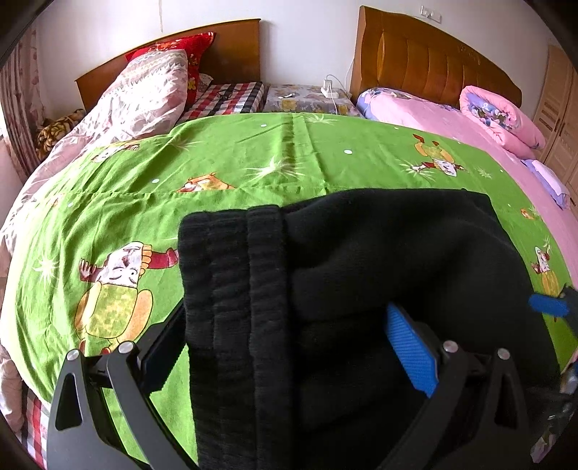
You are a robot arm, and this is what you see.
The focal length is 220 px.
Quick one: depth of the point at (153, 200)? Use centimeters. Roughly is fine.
23

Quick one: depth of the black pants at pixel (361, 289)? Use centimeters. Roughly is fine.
10

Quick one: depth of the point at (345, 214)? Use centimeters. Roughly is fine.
11

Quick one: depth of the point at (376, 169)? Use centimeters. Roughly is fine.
28

